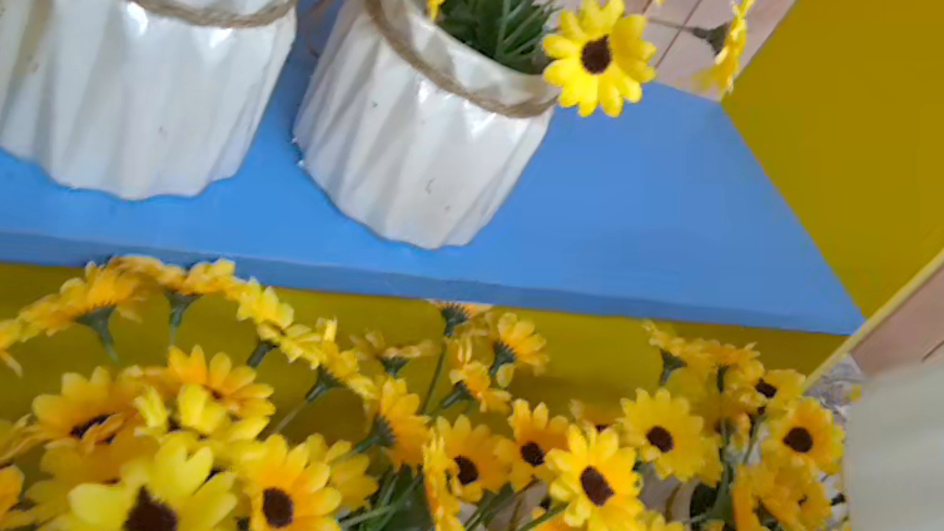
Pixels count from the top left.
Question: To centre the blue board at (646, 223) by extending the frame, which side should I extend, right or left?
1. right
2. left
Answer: 1

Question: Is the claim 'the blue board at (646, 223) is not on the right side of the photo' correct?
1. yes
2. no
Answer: 2

